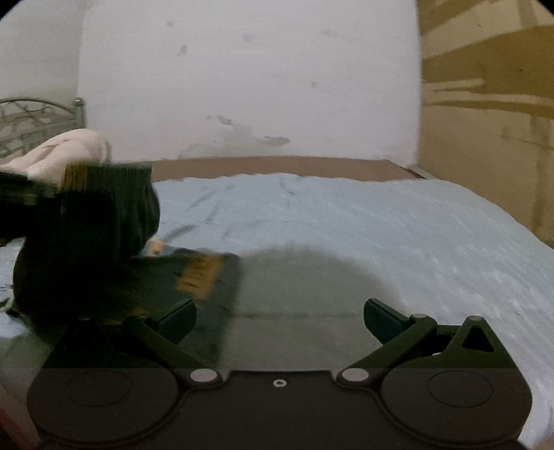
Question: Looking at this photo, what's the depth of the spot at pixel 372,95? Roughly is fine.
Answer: Approximately 1202 mm

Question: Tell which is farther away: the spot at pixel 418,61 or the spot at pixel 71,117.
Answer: The spot at pixel 71,117

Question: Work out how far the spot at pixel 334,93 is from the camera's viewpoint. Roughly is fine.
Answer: Approximately 1231 mm

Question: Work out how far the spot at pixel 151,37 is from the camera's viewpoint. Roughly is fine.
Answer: Approximately 1136 mm

